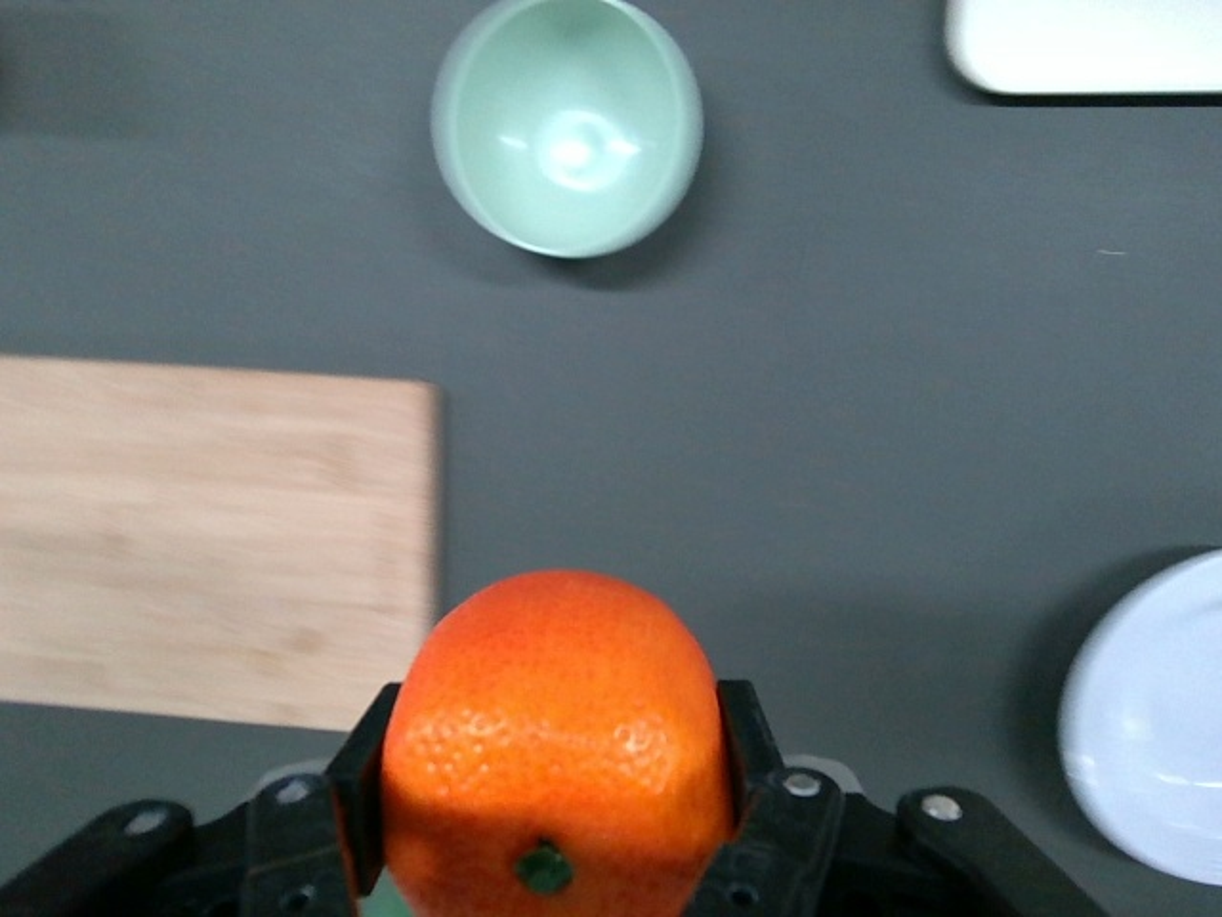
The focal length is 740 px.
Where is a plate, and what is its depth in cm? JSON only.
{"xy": [1142, 686], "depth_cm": 45.3}
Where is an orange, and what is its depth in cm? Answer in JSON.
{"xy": [558, 782], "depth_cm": 11.5}
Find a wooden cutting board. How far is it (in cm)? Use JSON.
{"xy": [218, 533], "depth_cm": 48.1}
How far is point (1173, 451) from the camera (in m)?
0.447
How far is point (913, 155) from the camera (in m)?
0.430
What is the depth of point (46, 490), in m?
0.484
